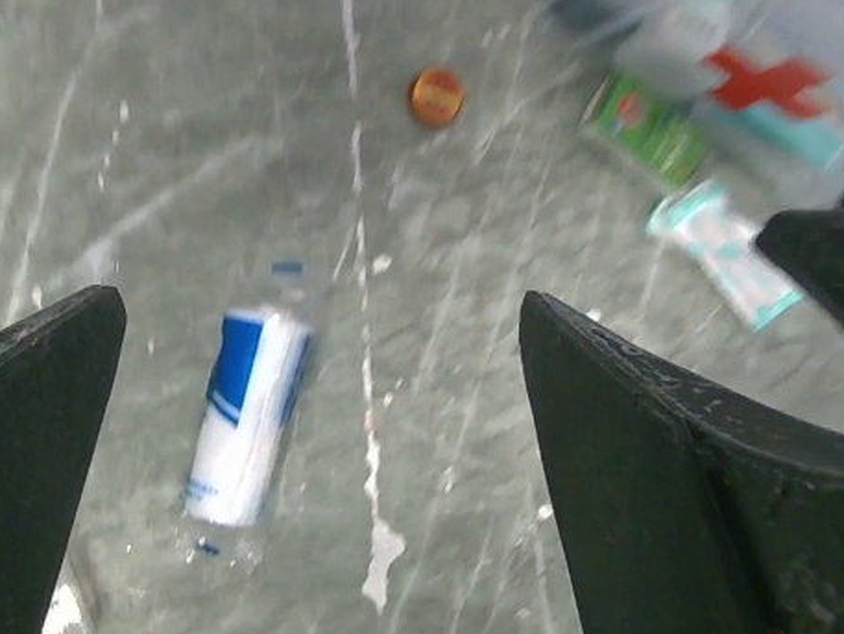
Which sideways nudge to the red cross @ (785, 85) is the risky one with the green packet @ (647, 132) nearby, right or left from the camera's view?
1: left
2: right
1
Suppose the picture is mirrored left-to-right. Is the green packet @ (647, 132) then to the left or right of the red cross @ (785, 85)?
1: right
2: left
1
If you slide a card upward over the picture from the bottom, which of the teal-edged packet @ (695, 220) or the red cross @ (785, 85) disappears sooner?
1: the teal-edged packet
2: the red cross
1
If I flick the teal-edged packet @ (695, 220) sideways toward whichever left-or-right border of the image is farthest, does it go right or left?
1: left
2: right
1
